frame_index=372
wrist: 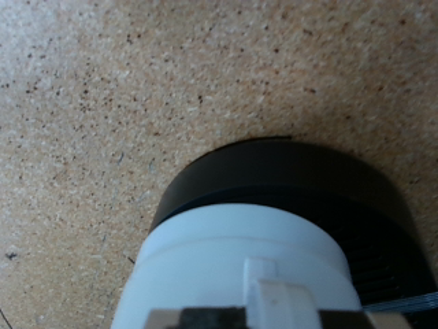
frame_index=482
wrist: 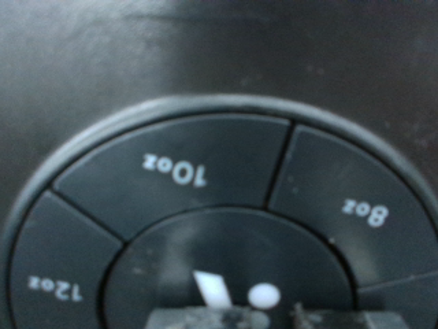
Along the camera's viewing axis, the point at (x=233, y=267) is 6 cm out.
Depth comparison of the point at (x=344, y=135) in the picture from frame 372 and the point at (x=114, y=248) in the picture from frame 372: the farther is the point at (x=114, y=248) in the picture from frame 372.
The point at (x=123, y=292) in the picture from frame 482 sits 6 cm from the camera.
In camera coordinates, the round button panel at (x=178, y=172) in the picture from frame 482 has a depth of 5 cm.
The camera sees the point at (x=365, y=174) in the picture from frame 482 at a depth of 6 cm.
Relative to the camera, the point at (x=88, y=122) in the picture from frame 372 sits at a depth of 17 cm.
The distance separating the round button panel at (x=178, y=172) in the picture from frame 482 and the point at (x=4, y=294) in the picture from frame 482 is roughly 3 cm.
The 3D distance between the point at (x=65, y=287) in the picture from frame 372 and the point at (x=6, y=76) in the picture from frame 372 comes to 14 cm.
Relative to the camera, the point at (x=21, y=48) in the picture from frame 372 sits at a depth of 16 cm.
